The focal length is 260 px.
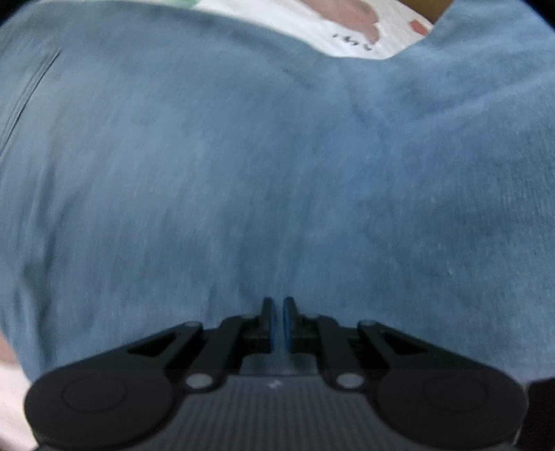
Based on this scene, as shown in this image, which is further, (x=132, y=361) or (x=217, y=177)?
(x=217, y=177)

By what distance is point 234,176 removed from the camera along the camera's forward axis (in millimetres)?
157

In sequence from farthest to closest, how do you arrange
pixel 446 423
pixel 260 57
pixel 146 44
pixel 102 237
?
pixel 260 57 → pixel 146 44 → pixel 102 237 → pixel 446 423

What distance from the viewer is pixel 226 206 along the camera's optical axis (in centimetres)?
15.1

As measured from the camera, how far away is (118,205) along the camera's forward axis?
0.401 feet

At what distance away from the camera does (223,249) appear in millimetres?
145

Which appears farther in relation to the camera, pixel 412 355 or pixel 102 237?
pixel 102 237

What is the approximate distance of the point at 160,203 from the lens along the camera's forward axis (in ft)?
0.435

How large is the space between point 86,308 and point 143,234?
0.172ft

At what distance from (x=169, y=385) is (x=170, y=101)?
0.166 meters

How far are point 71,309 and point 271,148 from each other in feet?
0.532

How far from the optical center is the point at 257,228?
157 millimetres

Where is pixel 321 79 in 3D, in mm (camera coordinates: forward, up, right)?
(201, 142, 39)

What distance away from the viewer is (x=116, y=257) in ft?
0.385

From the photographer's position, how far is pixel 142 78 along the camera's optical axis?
14.0cm

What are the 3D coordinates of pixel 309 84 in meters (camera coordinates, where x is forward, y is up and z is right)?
(0.196, 0.132, 0.027)

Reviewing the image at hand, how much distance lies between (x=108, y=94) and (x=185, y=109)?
0.060 m

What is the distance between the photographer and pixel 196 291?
5.20 inches

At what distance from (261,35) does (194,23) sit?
62 mm

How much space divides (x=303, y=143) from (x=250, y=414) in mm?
181

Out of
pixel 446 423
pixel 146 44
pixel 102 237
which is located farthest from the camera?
pixel 146 44

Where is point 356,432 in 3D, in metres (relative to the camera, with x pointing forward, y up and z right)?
(0.039, -0.040, 0.016)

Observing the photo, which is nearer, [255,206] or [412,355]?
[412,355]
